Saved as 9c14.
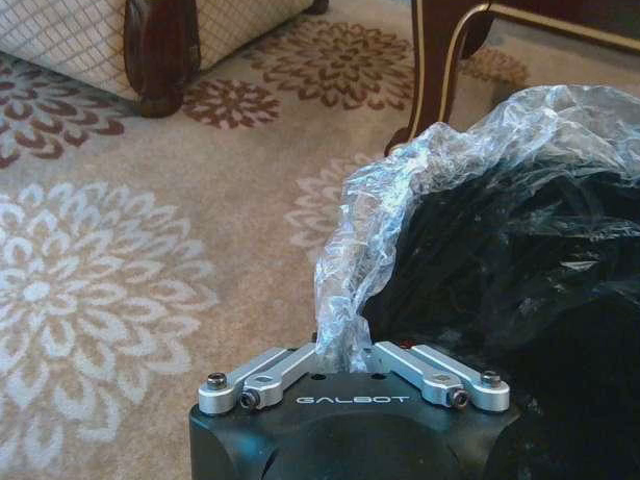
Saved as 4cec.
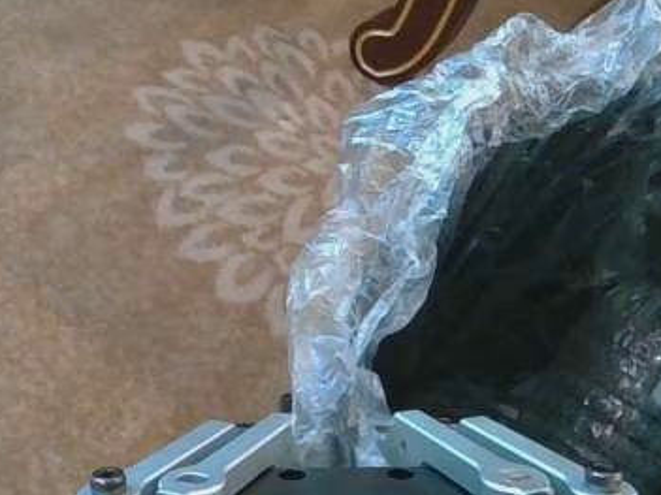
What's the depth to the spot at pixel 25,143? about 61.4 centimetres
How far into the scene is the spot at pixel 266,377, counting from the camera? about 56.3 centimetres
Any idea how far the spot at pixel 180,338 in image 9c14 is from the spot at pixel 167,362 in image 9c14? about 3.5 centimetres
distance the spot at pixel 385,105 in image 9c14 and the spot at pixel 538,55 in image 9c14 about 78.4 centimetres
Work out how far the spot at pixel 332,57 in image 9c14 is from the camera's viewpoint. about 116.7 centimetres
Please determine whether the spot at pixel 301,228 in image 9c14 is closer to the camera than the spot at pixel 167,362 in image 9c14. no
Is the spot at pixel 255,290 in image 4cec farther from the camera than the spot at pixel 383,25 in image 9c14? no
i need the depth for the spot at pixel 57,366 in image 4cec about 50.9 centimetres
